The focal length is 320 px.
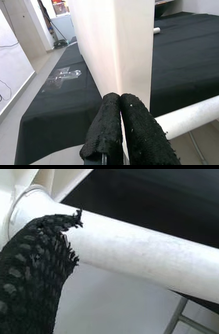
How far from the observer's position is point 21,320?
6.9cm

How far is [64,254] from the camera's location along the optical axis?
0.095 metres

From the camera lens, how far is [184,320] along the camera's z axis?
3.026 ft

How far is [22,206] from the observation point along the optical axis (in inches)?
9.74

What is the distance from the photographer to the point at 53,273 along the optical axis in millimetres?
86

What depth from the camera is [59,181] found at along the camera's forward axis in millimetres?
310

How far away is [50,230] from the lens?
0.290ft

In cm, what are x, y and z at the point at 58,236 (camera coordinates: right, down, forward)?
(-1.4, -0.4, 9.0)

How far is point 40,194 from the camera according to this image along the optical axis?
0.837ft

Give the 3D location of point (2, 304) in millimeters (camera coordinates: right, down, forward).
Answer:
(-20, 10, 66)

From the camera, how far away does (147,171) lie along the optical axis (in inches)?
13.05
